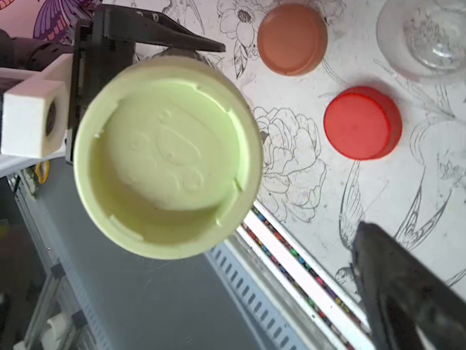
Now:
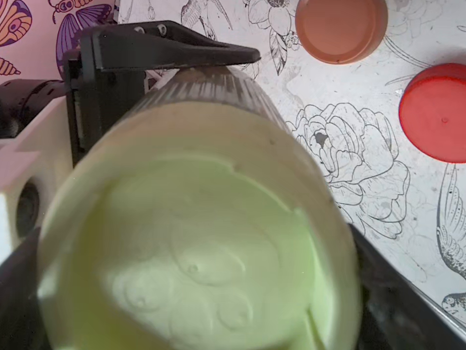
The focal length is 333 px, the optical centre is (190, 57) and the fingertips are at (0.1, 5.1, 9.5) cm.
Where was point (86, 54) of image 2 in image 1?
[97, 23]
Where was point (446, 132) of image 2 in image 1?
[354, 136]
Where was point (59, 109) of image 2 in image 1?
[68, 61]
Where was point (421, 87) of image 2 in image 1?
[342, 100]
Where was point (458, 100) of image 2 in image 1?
[365, 112]
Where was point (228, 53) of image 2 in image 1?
[204, 42]
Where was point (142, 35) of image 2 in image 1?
[142, 18]
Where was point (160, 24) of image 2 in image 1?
[154, 13]
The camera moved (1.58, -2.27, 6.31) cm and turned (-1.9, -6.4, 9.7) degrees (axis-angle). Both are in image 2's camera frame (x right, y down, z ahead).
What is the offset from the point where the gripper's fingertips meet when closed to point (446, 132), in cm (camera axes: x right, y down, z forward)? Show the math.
In image 1: (354, 136)
Lens distortion: small, but non-square pixels can throw off triangulation
Estimated depth ≈ 25.7 cm
Right of the camera ≈ 19.8 cm
Down from the camera ≈ 5.5 cm
Offset = (right, down, depth) - fingertips = (19.8, 5.5, 25.7) - (0.1, 5.1, 9.5) = (19.7, 0.4, 16.2) cm
Between the fingers? no
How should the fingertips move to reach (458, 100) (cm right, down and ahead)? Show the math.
In image 1: (365, 112)
Lens distortion: small
Without the rotation = (365, 112) rotated by (1.9, 6.4, -9.7) degrees = (421, 69)
Shift in x = 421 - 458 = -37 px
Pixels from centre = 421 - 190 = 231 px
Depth = (focal length · move right - pixels from centre · move ahead) / shift = (333 · 1.58 - 231 · 6.31) / (-37) = (526.14 - 1457.61) / (-37) = -931.47 / (-37) = 25.2 cm
Right of the camera ≈ 20.4 cm
Down from the camera ≈ 3.1 cm
Offset = (right, down, depth) - fingertips = (20.4, 3.1, 25.2) - (0.1, 5.1, 9.5) = (20.3, -2.0, 15.7) cm
Between the fingers? no
